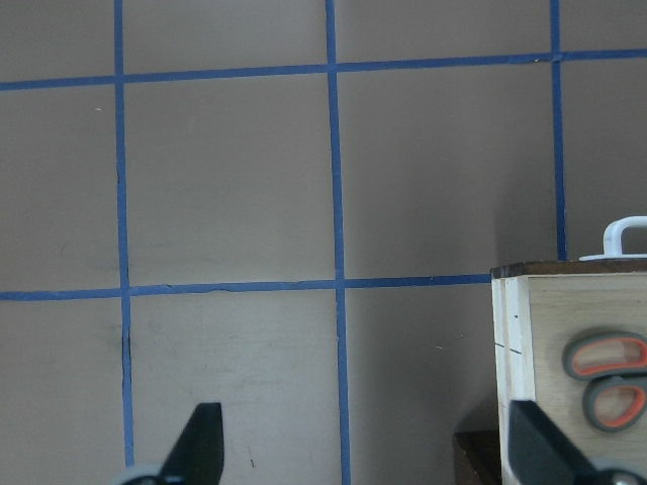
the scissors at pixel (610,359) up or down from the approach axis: Down.
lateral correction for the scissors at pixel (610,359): Right.
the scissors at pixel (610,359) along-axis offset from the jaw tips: 221 mm.
